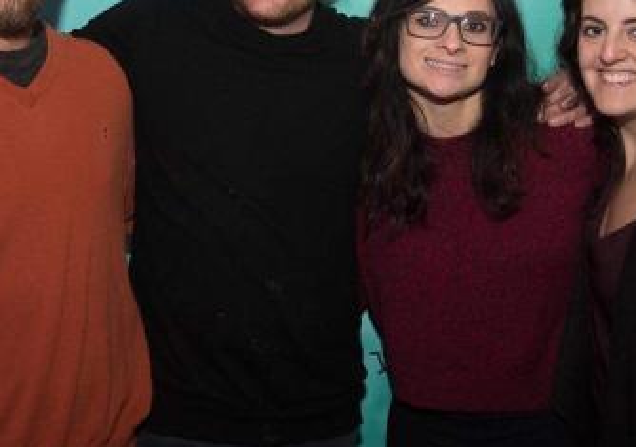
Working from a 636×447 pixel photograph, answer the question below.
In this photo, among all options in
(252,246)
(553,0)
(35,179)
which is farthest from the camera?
(553,0)

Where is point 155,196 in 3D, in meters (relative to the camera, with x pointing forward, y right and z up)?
(1.91, -0.32, 0.05)

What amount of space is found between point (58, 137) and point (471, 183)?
83cm

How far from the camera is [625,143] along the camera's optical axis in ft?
5.98

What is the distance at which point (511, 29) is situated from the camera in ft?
6.61

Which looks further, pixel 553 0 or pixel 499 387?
pixel 553 0

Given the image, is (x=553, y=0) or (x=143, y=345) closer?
(x=143, y=345)

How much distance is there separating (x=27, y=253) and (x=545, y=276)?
1009mm

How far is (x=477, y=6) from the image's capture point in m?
1.96

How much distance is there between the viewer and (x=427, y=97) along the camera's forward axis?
6.68ft

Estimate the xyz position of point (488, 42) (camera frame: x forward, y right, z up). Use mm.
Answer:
(1978, 349, 371)

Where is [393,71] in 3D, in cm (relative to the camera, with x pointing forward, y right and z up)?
(201, 16, 32)

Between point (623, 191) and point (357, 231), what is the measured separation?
0.56 m

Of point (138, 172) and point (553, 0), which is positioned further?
point (553, 0)

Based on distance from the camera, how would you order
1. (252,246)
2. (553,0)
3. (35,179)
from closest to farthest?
(35,179), (252,246), (553,0)

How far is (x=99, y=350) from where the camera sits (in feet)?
5.41

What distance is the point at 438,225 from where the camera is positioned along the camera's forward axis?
1.96m

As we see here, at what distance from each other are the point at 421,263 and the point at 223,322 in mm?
418

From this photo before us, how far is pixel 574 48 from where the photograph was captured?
6.41 feet

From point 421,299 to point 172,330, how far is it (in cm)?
50

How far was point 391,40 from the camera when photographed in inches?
79.4

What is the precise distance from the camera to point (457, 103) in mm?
2039

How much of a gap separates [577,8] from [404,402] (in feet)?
2.84
